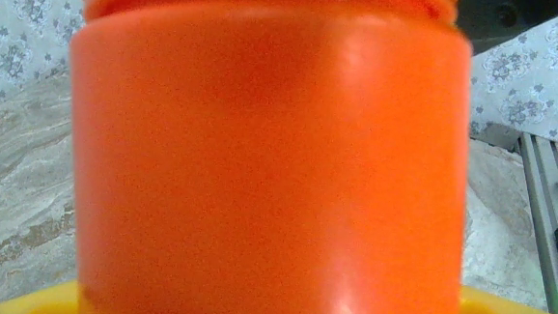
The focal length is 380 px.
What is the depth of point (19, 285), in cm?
33.7
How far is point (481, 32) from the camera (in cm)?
9.3
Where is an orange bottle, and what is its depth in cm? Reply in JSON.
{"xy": [271, 57], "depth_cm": 4.3}
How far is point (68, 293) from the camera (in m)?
0.07
